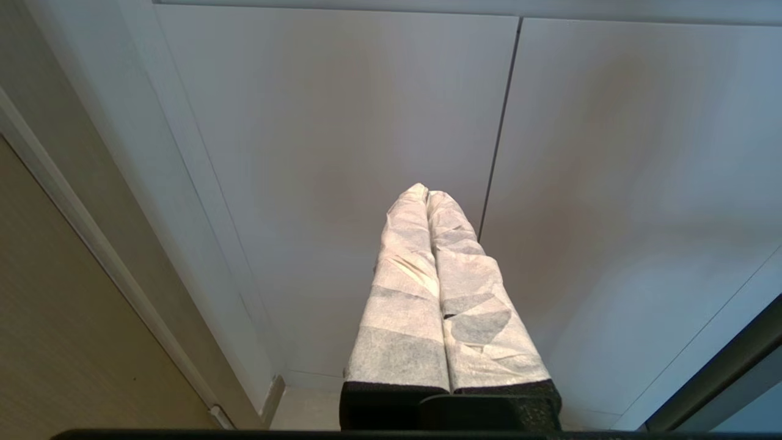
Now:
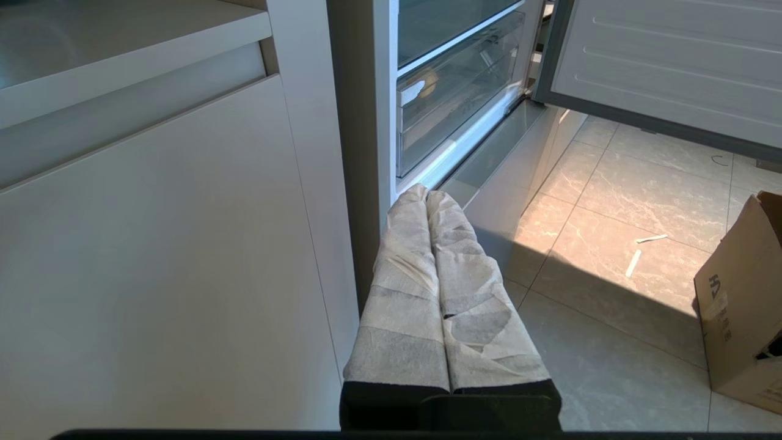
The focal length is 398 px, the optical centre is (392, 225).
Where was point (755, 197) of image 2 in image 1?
out of view
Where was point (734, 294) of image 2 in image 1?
out of view
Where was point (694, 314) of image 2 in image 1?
out of view
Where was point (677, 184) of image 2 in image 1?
out of view
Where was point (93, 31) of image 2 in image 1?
out of view
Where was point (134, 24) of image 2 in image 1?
out of view
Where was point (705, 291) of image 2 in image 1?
out of view
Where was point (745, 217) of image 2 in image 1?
out of view
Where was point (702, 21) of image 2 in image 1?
out of view
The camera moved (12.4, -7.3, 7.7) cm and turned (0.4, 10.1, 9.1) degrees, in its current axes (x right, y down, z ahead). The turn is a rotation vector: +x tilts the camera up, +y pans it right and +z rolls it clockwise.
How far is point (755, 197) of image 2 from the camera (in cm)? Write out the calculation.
Match in image 1: out of view, so can't triangulate
Depth ~ 126.9 cm
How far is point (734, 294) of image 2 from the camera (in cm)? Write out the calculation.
Match in image 1: out of view, so can't triangulate
Depth ~ 123.7 cm
